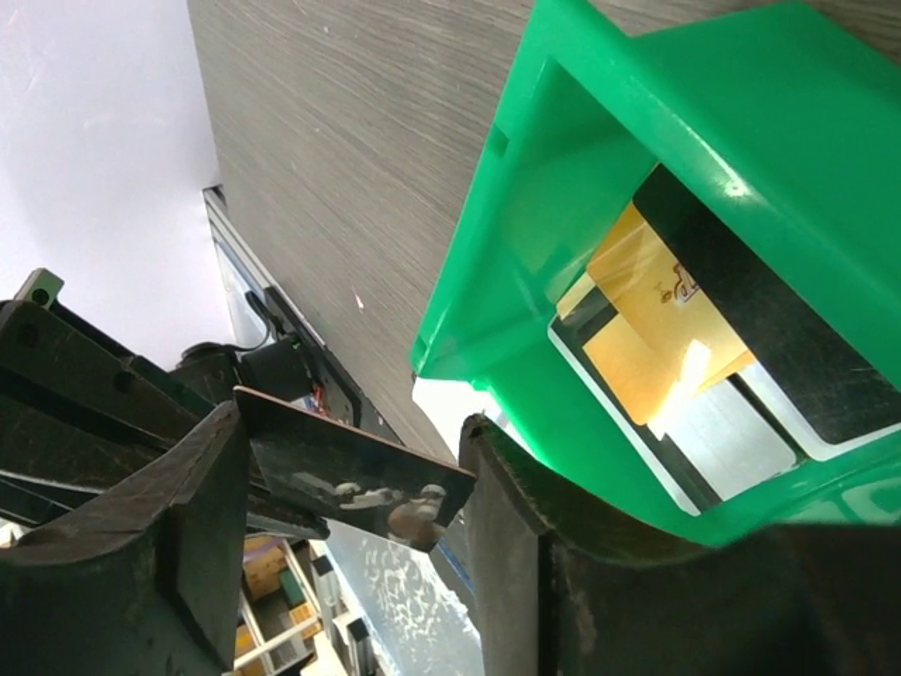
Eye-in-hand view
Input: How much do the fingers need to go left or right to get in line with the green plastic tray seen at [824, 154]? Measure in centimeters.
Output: 7.8 cm to the right
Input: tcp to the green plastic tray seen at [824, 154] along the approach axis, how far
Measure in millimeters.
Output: 7 mm
